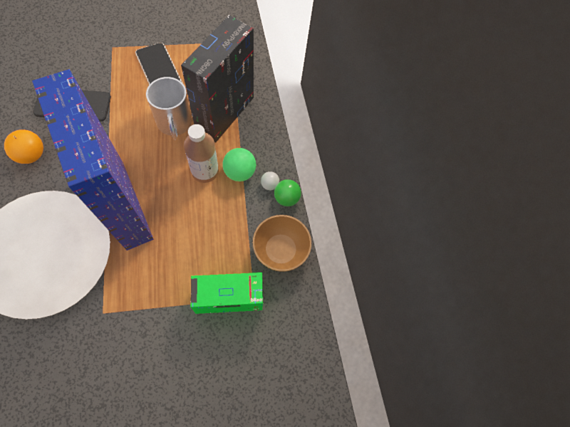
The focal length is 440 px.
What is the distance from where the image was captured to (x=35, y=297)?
0.827 metres

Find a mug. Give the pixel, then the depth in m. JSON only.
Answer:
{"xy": [167, 98], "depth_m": 0.982}

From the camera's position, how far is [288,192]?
0.892 meters

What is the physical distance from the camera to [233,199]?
936 mm

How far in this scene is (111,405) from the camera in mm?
774

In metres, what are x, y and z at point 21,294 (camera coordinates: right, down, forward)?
(-0.498, 0.154, 0.826)

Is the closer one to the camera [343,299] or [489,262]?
[489,262]

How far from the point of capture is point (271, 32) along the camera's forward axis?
76.79 inches

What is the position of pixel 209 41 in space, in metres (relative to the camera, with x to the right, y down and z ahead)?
(-0.140, -0.321, 0.816)

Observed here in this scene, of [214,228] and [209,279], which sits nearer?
[209,279]

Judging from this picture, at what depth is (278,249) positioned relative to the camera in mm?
898

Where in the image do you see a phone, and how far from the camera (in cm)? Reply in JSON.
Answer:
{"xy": [156, 62], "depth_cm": 104.6}

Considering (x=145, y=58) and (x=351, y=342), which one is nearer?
(x=145, y=58)

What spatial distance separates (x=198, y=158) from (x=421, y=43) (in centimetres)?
46.8

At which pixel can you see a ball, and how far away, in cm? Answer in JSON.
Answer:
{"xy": [287, 193], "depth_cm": 89.2}

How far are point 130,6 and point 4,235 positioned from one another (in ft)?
2.129

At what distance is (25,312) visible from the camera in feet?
2.640

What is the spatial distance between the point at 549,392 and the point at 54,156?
1.004m

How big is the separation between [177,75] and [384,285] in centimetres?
77.1

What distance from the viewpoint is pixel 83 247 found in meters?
0.872

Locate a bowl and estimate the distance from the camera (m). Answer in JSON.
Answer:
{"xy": [281, 243], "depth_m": 0.904}
